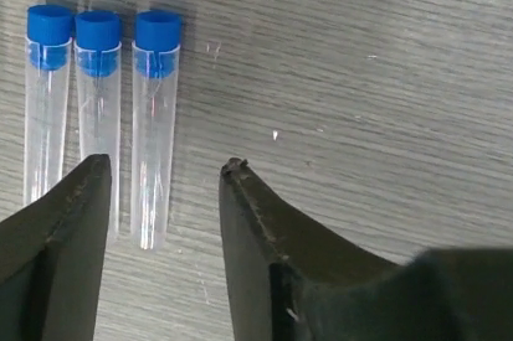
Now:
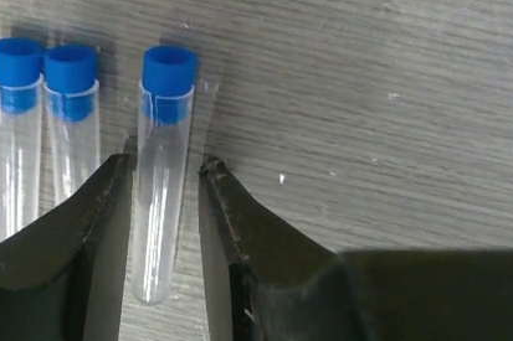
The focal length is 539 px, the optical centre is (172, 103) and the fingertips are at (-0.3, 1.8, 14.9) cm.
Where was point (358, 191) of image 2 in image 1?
[343, 147]
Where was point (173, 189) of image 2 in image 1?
[169, 144]
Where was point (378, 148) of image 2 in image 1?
[360, 106]
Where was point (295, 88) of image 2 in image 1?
[286, 50]
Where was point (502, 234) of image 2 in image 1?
[474, 189]
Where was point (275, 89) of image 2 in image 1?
[268, 51]
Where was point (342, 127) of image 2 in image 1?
[328, 86]
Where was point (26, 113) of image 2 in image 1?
[58, 70]
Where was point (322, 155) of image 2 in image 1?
[311, 113]
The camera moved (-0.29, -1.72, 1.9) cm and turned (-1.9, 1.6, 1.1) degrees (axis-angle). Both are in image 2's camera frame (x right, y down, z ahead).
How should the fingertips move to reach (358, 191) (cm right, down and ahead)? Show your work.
In image 1: (343, 147)
Lens distortion: small
Corrected for the turn = (343, 147) rotated by (1.9, -1.6, -1.1) degrees = (327, 126)
Parallax in y = 126 - 191 = -65 px
Pixels from centre = 126 - 103 = 23 px
Depth = (focal length * move down - pixels from centre * move ahead) / parallax = (539 * (-1.72) - 23 * 1.9) / (-65) = (-927.08 - 43.7) / (-65) = -970.78 / (-65) = 14.9 cm
Right of the camera = (x - centre x) * depth / focal length = (358 - 172) * 14.9 / 539 = 5.1 cm
Down from the camera = (y - centre y) * depth / focal length = (191 - 103) * 14.9 / 539 = 2.4 cm
From the fingertips = (right, down, depth) - fingertips = (5.1, 2.4, 14.9) - (-0.3, 1.8, 14.9) = (5.4, 0.6, 0.0) cm
Between the fingers? no
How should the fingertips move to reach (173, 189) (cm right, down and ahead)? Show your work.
In image 1: (169, 144)
Lens distortion: small
Corrected for the turn = (169, 144) rotated by (1.9, -1.6, -1.1) degrees = (155, 126)
Parallax in y = 126 - 189 = -63 px
Pixels from centre = 126 - 103 = 23 px
Depth = (focal length * move down - pixels from centre * move ahead) / parallax = (539 * (-1.72) - 23 * 1.9) / (-63) = (-927.08 - 43.7) / (-63) = -970.78 / (-63) = 15.4 cm
Right of the camera = (x - centre x) * depth / focal length = (173 - 172) * 15.4 / 539 = 0.0 cm
Down from the camera = (y - centre y) * depth / focal length = (189 - 103) * 15.4 / 539 = 2.5 cm
From the fingertips = (right, down, depth) - fingertips = (0.0, 2.5, 15.4) - (-0.3, 1.8, 14.9) = (0.3, 0.7, 0.5) cm
Between the fingers? yes
